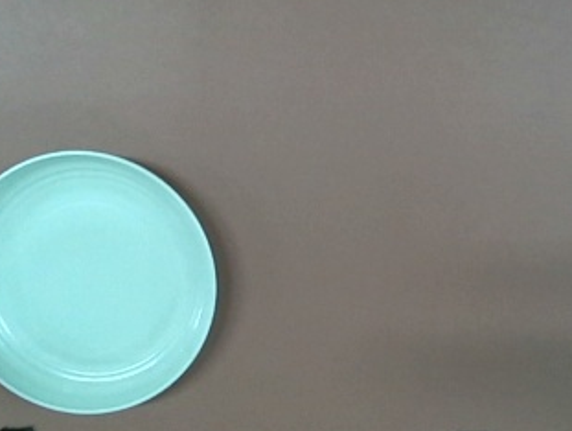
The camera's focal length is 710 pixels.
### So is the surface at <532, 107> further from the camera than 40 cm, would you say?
Yes

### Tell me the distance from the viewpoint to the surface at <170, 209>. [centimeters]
Approx. 53.4 cm

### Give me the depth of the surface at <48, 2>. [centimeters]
Approx. 52.7 cm

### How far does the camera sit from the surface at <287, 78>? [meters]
Approx. 0.529 m

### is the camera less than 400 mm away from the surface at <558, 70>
No

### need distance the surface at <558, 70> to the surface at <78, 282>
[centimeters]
Approx. 39.7 cm

